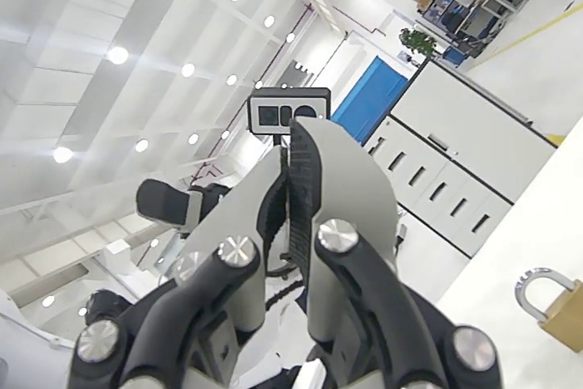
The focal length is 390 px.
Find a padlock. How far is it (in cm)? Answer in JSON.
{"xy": [577, 314], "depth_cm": 26.5}
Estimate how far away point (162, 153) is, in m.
5.991
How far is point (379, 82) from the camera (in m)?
2.760
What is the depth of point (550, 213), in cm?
41.8
